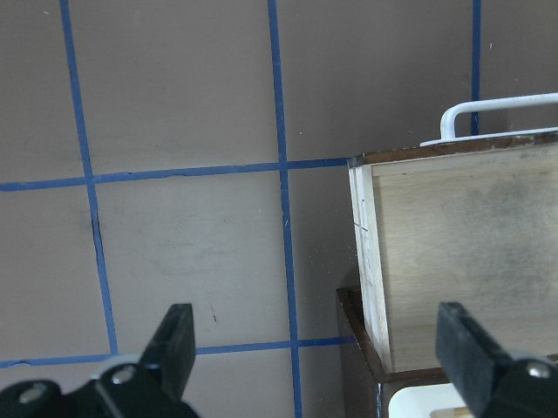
Tell me the depth offset from point (384,388) to point (429,273). Just about 3.1in.
How far from point (78,180) is point (384,388)? My estimate is 16.4in.
I'd like the distance from the camera to point (161,130). It's about 19.4in away.
